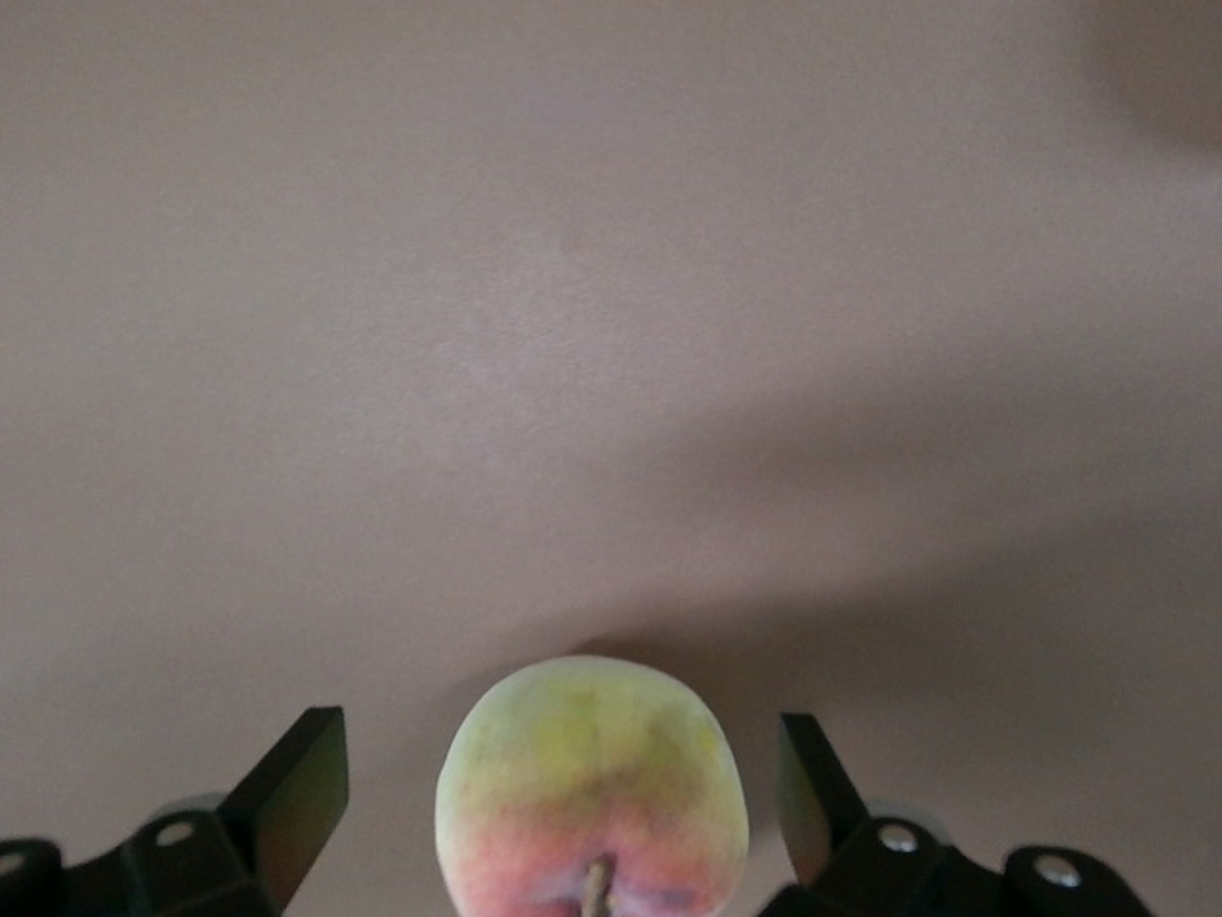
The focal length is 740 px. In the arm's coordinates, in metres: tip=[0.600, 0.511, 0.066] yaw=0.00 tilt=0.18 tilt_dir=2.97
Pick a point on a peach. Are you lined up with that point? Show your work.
Peach: pixel (592, 791)
Going straight down, the gripper lands at: (592, 682)
Offset right in the picture: about 0.004 m
Offset up in the picture: about -0.020 m
Picture right, in the arm's axes = (cos(yaw), sin(yaw)) = (cos(0.00), sin(0.00)) = (1.000, 0.000)
Picture up, in the arm's axes = (-sin(yaw), cos(yaw)) = (0.000, 1.000)
Move = offset right * picture right + offset up * picture up = 0.004 * (1.000, 0.000) + (-0.020) * (0.000, 1.000) = (0.004, -0.020) m
New position = tip + move = (0.600, 0.511) + (0.004, -0.020) = (0.604, 0.491) m
Length of the move = sqrt(0.004^2 + (-0.020)^2) = 0.02040 m
Lined up (within 0.02 m)? 0.02040 >= 0.02, so no
